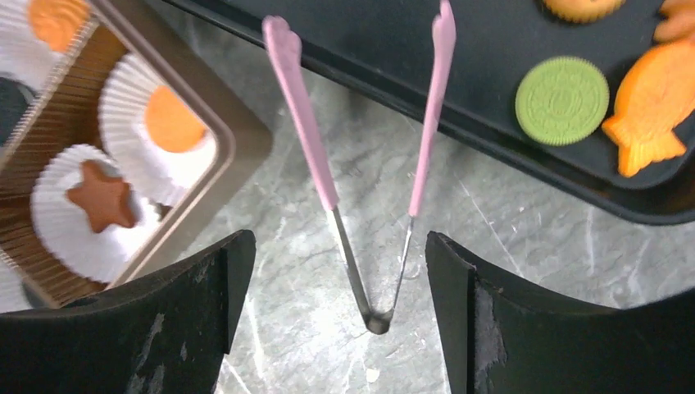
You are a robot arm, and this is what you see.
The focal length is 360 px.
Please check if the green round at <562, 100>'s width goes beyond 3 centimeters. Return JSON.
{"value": true}

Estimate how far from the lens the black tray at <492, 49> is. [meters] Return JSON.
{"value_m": 0.191}

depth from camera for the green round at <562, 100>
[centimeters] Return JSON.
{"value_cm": 18.1}

